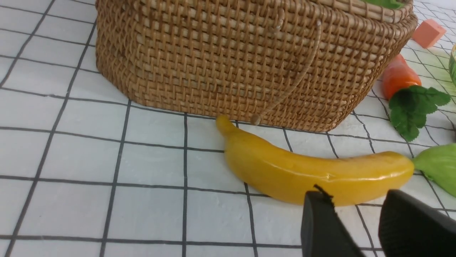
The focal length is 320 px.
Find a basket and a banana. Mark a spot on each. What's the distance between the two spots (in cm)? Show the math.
Basket: at (274, 63), depth ≈ 24.5 cm
Banana: at (282, 173), depth ≈ 22.5 cm
Gap across the image ≈ 8.2 cm
Depth gap = 24.5 - 22.5 = 2.0 cm
Total distance = sqrt(gap across the image^2 + depth gap^2) = sqrt(8.2^2 + 2.0^2) = 8.4 cm
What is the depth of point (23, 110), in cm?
24.3
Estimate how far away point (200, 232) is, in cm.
21.5
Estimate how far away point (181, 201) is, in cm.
22.7
